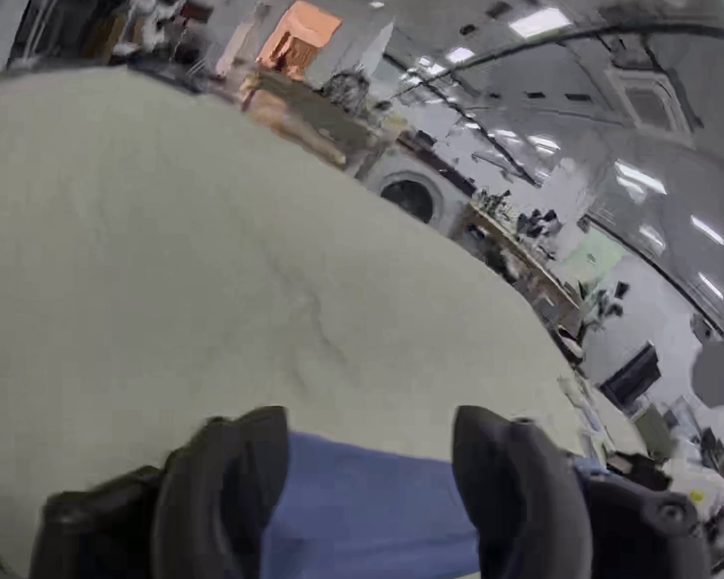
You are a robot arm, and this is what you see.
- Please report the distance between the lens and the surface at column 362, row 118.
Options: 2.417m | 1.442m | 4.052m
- 1.442m
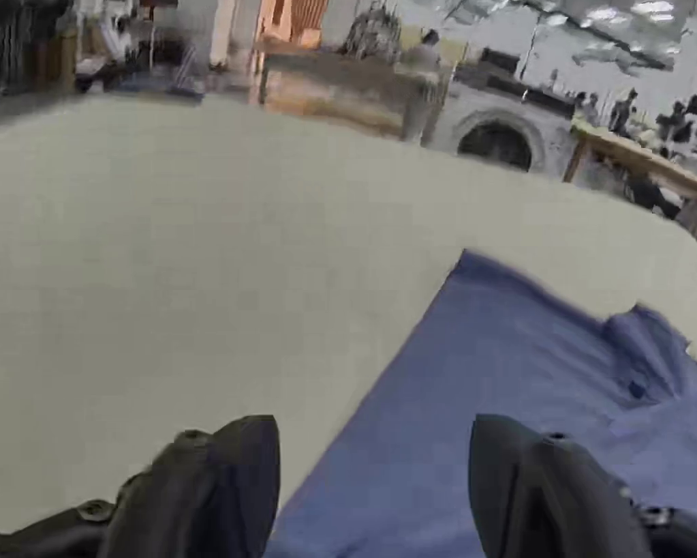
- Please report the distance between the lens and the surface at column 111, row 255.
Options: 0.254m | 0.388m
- 0.388m
